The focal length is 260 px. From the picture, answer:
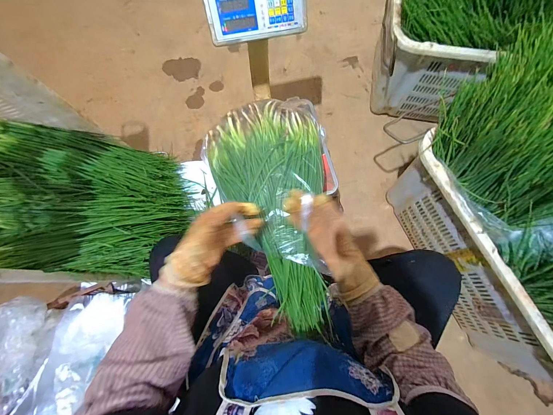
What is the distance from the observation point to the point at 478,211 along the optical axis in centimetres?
55.7

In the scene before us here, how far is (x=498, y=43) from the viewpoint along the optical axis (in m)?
0.681

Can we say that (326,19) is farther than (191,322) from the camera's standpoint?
Yes

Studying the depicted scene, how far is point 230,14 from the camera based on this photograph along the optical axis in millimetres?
610

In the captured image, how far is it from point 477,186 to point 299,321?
1.549 ft

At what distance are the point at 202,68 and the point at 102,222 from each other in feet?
2.670

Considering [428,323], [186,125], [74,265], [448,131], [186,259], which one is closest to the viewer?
[186,259]

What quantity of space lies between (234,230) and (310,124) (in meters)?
0.400

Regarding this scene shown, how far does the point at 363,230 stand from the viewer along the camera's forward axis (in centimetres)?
95.6

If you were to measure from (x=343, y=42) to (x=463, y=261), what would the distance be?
1033mm

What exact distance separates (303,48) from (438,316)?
116.5cm

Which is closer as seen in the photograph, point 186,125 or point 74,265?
point 74,265

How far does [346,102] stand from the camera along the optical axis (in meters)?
1.062

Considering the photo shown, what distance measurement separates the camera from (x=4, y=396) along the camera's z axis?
1.966 feet

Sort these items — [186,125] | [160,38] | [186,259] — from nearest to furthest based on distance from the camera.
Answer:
[186,259] < [186,125] < [160,38]

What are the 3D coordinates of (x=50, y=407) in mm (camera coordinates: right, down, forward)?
(-500, 442, 570)

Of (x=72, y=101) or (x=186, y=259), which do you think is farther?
(x=72, y=101)

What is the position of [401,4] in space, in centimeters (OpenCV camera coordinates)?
(35.4, -57.3, 72.8)

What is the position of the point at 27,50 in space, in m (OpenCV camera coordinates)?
(-1.093, -0.689, 1.133)

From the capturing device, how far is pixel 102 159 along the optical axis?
2.517 feet

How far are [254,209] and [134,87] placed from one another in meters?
1.001

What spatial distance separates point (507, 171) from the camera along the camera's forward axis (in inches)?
19.23

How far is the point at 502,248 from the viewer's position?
58.3cm
